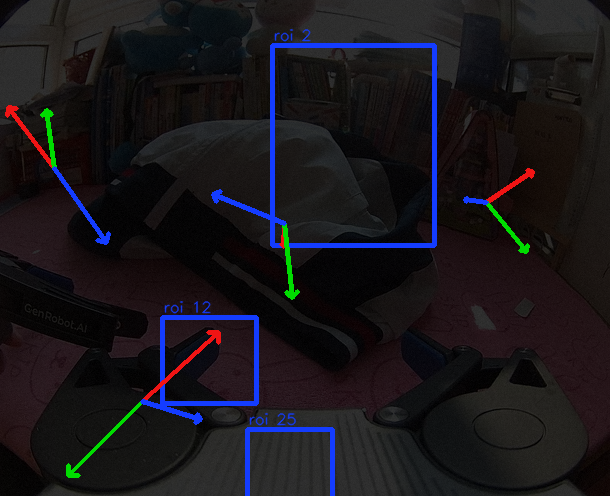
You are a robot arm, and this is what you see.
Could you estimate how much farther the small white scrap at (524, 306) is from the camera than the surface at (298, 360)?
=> 9.3cm more distance.
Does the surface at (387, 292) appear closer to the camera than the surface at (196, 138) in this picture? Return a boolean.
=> true
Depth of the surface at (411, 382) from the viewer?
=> About 19.1cm from the camera.
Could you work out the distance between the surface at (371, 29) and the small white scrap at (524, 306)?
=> I get 75.5cm.
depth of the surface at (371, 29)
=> Approximately 57.3cm.
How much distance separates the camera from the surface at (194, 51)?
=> Looks like 47.2cm.
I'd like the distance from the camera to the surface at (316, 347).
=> Looks like 20.8cm.
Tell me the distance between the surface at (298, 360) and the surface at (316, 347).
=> Around 1.7cm, point to point.
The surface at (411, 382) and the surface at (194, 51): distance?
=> Around 71.5cm, point to point.
